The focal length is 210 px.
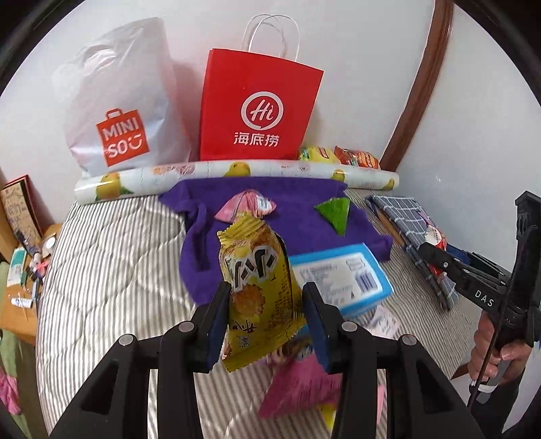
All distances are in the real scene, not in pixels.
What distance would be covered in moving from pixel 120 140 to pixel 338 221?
16.49 inches

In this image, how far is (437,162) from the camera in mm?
507

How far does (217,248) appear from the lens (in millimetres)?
292

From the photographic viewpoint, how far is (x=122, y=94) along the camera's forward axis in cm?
20.8

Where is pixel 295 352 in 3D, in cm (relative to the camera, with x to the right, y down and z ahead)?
(2.9, 11.6, 18.0)

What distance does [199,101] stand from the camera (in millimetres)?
385

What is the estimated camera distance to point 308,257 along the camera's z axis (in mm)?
241

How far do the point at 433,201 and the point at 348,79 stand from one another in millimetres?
495

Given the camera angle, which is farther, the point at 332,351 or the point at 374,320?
the point at 374,320

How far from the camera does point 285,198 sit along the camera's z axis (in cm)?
41.7

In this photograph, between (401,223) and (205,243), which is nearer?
(205,243)

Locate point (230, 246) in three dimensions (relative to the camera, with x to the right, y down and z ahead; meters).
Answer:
(-0.017, 0.006, 0.100)

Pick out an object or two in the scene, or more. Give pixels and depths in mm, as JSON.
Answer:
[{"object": "yellow biscuit packet", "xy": [258, 287], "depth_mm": 94}, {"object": "bed", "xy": [108, 270], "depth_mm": 226}]

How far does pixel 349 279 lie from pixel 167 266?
23.5 cm

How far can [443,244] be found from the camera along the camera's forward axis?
172 mm

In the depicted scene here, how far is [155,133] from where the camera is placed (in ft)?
0.952

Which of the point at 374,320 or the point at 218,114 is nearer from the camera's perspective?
the point at 374,320

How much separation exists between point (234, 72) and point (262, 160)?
7.30 inches
